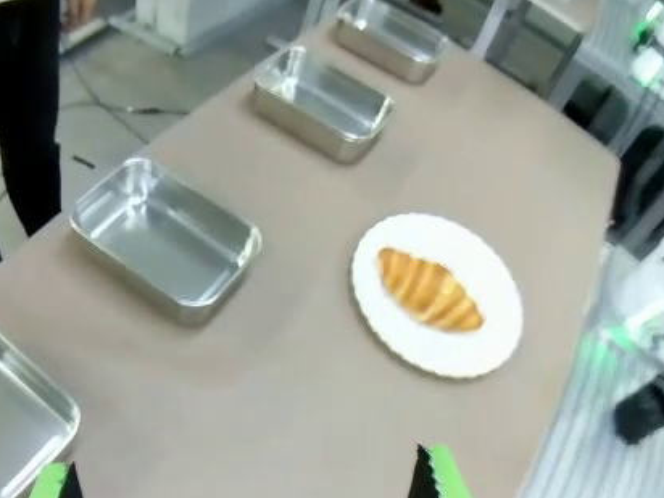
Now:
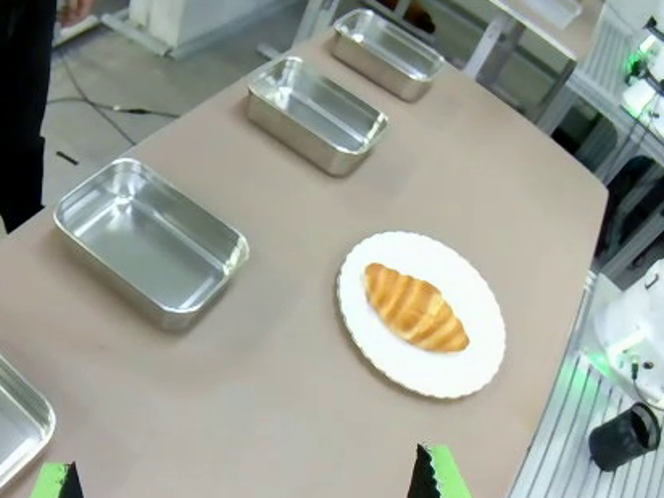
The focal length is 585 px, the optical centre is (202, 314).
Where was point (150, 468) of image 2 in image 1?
[175, 459]
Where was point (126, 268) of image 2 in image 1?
[142, 266]
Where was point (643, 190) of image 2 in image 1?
[659, 160]
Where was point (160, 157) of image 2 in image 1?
[171, 154]
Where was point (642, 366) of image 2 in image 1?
[662, 337]
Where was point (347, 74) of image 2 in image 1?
[352, 61]
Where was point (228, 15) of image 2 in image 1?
[234, 9]
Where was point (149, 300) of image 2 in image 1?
[165, 296]
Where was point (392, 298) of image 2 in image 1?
[405, 281]
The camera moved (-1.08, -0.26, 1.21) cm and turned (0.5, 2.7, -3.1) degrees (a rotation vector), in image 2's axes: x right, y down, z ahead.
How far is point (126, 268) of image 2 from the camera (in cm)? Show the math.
Same point in image 1: (142, 266)
Lens distortion: small
With the camera's turn undone = (142, 266) rotated by (-0.5, -2.7, 3.1) degrees = (117, 267)
Shift in x = 117 - 126 = -9 px, too small to triangulate
Depth ≈ 61.1 cm
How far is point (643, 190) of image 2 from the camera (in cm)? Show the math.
Same point in image 1: (659, 160)
Lens distortion: too large to triangulate
Depth ≈ 159.3 cm
